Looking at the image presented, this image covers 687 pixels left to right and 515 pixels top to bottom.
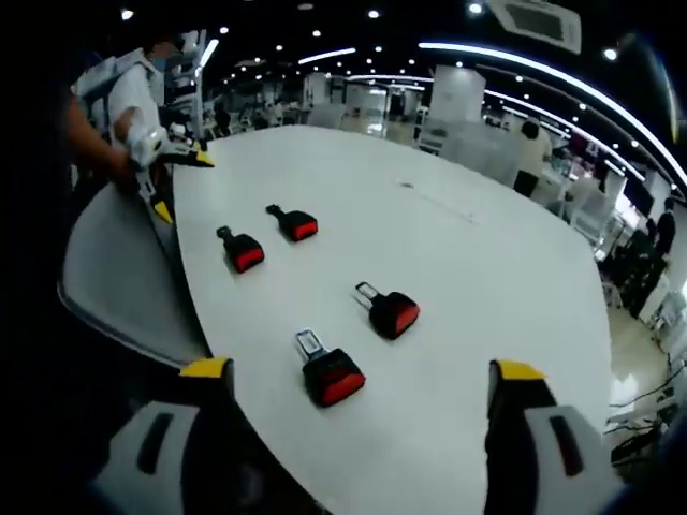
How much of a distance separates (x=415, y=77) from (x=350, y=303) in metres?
6.886

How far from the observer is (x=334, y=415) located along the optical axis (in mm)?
183

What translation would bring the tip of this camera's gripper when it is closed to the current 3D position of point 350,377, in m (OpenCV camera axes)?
(-0.005, 0.048, 0.070)

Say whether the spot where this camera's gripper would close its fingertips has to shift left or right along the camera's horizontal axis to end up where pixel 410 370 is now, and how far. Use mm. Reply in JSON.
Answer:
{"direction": "right", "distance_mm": 62}

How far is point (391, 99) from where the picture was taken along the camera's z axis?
190.08 inches

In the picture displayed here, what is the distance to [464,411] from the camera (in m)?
0.184

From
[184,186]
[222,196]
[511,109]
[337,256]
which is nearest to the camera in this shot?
[337,256]

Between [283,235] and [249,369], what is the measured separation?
0.254 m

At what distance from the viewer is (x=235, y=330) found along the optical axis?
9.61 inches

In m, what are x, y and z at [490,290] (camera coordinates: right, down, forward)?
(0.234, 0.049, 0.330)

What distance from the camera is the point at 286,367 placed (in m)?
0.218

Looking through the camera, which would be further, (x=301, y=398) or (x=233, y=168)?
(x=233, y=168)

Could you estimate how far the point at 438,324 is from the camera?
27.7 cm

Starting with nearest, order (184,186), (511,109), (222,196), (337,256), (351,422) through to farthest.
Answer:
1. (351,422)
2. (337,256)
3. (222,196)
4. (184,186)
5. (511,109)

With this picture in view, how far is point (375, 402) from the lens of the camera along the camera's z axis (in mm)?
196

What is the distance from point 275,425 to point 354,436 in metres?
0.077

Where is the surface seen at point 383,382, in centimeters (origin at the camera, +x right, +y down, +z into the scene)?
(3.4, 12.9, 21.5)

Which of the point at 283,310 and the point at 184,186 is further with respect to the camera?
the point at 184,186

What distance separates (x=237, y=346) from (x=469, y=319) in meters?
0.307

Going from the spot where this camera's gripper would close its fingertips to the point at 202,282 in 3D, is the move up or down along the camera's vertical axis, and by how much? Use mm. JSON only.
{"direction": "up", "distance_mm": 29}

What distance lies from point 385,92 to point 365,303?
6399 millimetres

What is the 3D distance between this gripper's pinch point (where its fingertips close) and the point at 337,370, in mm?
87

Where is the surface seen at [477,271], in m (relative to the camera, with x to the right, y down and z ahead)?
(0.226, 0.019, 0.363)

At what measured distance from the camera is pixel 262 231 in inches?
16.13

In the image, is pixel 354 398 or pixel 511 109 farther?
pixel 511 109

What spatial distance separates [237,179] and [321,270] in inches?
20.26

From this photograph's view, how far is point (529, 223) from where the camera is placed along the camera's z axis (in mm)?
571
